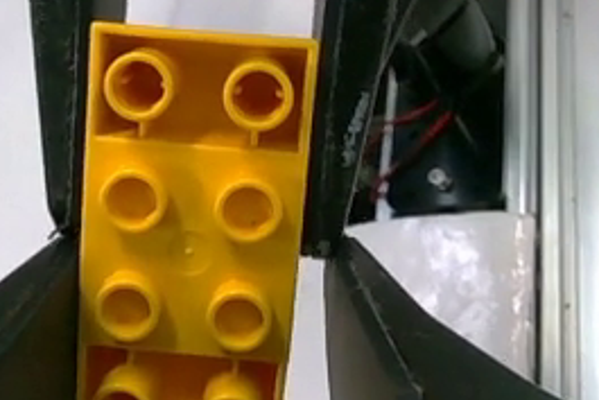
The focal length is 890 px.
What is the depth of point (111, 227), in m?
0.13
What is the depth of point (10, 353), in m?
0.10
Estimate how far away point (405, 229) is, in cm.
51.4
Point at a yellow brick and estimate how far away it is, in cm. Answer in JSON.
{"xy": [200, 118], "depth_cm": 12.6}
